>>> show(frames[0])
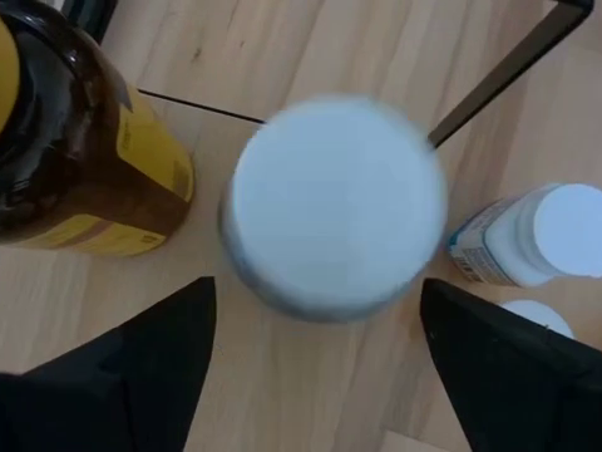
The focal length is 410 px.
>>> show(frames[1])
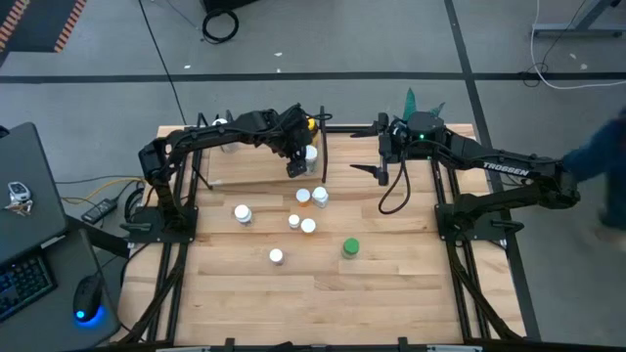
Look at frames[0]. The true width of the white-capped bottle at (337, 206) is 50 millimetres.
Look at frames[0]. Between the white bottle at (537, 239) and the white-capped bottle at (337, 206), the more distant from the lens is the white bottle.
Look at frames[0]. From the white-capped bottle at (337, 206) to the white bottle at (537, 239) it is 120 millimetres.
